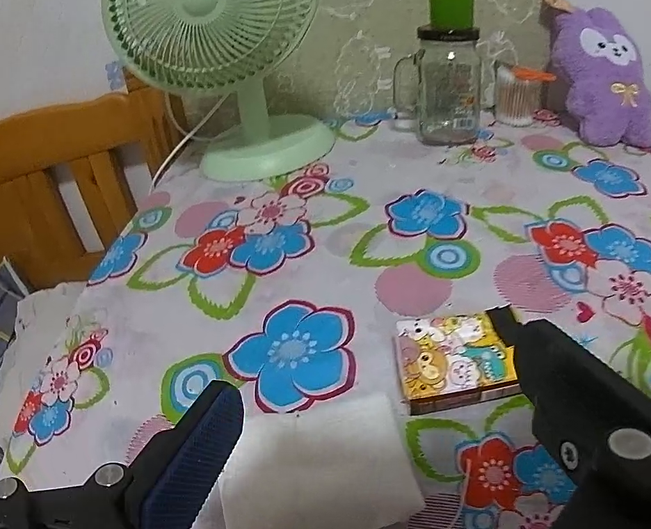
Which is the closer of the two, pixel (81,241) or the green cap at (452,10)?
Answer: The green cap at (452,10).
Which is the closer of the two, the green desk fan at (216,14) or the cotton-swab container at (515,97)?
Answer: The green desk fan.
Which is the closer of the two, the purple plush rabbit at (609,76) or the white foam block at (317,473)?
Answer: The white foam block.
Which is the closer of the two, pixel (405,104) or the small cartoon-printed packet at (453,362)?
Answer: The small cartoon-printed packet at (453,362).
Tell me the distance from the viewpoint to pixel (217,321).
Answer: About 29.8 cm.
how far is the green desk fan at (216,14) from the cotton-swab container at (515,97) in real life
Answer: About 38.6 cm.
